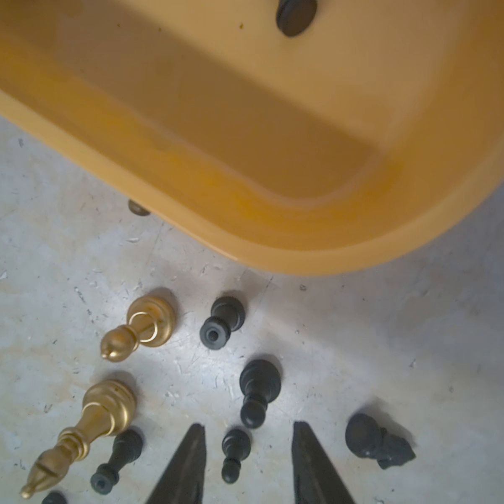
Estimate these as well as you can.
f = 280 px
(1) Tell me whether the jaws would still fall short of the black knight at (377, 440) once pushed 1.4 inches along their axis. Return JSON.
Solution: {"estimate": false}
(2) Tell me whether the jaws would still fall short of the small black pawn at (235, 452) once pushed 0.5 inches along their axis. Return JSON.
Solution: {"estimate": true}
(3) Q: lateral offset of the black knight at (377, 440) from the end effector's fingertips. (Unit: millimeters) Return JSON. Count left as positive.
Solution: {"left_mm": -57}
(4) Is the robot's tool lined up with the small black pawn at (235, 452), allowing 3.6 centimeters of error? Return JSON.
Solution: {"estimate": false}
